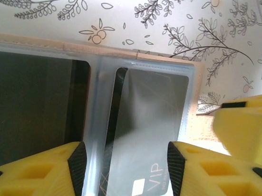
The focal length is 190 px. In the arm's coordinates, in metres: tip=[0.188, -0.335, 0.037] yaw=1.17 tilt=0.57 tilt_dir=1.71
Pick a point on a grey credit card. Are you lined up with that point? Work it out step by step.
Grey credit card: pixel (155, 125)
Spot straight below the gripper: (115, 139)
Error right in the picture ≈ 0.028 m
Error up in the picture ≈ 0.003 m
Picture right, in the arm's axes = (cos(yaw), sin(yaw)) = (cos(1.17), sin(1.17)) = (0.390, 0.921)
Picture up, in the arm's axes = (-sin(yaw), cos(yaw)) = (-0.921, 0.390)
Move = error right * picture right + error up * picture up = 0.028 * (0.390, 0.921) + 0.003 * (-0.921, 0.390) = (0.008, 0.027) m
Target = tip + move = (0.188, -0.335) + (0.008, 0.027) = (0.196, -0.308) m
Distance to move = sqrt(0.008^2 + 0.027^2) = 0.028 m
Lined up (within 0.02 m)? 0.028 >= 0.02, so no
